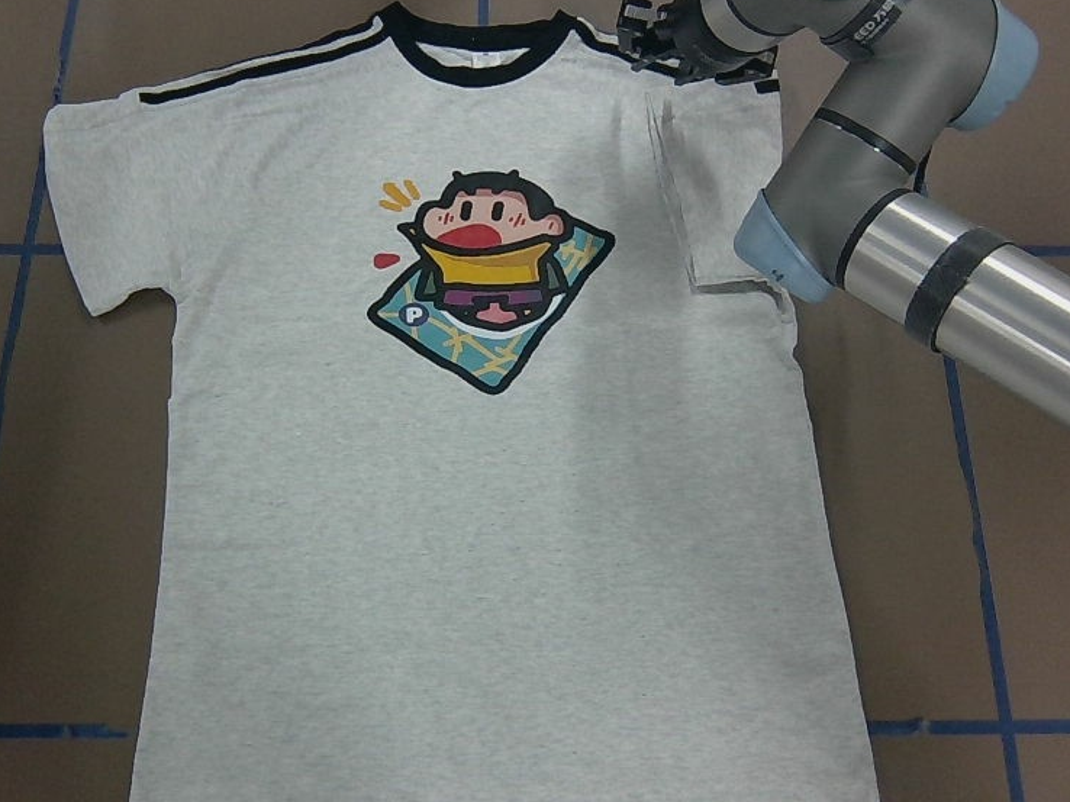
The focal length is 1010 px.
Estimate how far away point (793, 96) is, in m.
0.964
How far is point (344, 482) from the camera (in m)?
0.822
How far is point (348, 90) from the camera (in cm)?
94.7
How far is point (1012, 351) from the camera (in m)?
0.574
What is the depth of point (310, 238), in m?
0.898
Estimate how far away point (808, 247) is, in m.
0.659
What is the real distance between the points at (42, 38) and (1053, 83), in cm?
97.1
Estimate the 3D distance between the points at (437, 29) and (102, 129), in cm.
32.6
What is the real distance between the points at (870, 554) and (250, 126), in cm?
65.7
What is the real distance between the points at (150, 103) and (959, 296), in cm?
71.7
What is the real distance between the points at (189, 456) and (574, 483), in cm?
31.5
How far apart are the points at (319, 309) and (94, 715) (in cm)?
36.2
